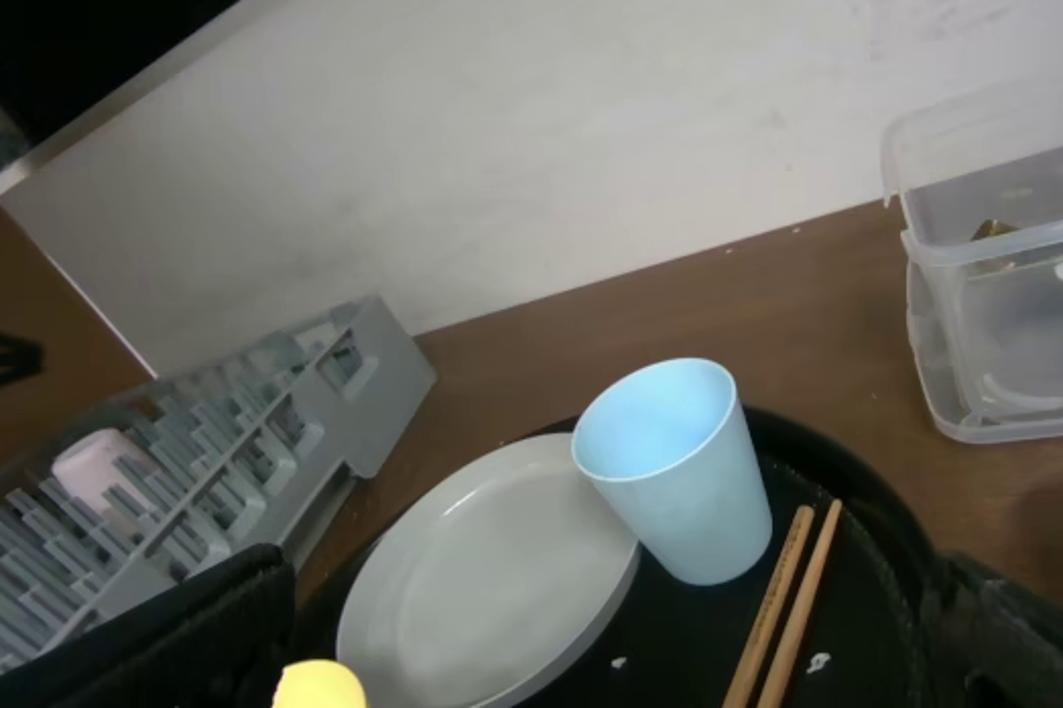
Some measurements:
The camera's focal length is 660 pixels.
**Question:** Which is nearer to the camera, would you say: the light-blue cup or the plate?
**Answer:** light-blue cup

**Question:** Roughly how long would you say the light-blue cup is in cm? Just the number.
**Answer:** 10.1

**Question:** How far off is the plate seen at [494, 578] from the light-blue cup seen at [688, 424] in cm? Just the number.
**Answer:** 14.9

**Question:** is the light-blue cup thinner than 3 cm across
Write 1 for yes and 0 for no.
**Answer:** 0

